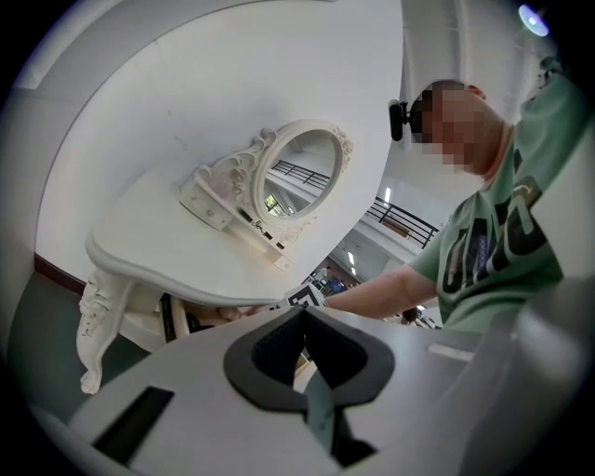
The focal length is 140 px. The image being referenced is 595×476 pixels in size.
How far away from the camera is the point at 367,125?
79.2 centimetres

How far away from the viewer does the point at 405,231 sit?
3.25 m

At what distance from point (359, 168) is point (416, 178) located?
17.265 feet

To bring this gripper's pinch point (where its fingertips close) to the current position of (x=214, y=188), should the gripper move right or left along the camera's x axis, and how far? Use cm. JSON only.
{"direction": "left", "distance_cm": 33.0}

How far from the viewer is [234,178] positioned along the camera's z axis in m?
0.50

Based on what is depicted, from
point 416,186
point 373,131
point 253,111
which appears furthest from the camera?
point 416,186

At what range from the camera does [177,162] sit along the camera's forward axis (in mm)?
332

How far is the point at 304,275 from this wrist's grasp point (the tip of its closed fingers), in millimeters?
1446

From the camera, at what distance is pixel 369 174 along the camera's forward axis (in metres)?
1.22

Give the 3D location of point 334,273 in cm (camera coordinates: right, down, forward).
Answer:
(195.9, 211.6, 792.2)

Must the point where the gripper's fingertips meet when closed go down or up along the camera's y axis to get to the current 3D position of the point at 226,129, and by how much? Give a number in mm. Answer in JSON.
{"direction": "up", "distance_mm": 416}

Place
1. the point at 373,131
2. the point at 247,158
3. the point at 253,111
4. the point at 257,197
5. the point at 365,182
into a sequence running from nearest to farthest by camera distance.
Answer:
the point at 253,111
the point at 247,158
the point at 257,197
the point at 373,131
the point at 365,182

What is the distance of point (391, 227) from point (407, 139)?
3.21m

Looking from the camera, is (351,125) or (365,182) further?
(365,182)

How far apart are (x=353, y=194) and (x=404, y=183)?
17.926 ft

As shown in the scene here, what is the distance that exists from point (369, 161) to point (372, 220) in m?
2.72

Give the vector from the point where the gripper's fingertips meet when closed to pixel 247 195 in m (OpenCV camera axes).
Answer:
(-0.239, -0.237, 0.471)

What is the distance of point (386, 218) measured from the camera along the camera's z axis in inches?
145.00

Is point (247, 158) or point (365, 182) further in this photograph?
point (365, 182)

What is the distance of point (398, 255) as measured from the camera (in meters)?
2.88

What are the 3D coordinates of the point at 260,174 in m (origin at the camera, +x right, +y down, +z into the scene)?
(-0.166, -0.265, 0.548)

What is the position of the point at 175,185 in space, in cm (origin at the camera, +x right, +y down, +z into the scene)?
(-42.3, -17.6, 36.6)

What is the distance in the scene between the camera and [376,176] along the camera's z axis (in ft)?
4.54

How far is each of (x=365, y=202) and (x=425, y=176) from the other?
4704mm

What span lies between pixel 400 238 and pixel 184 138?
3.81 metres

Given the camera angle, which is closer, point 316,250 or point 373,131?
point 373,131

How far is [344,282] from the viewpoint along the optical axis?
24.925 feet
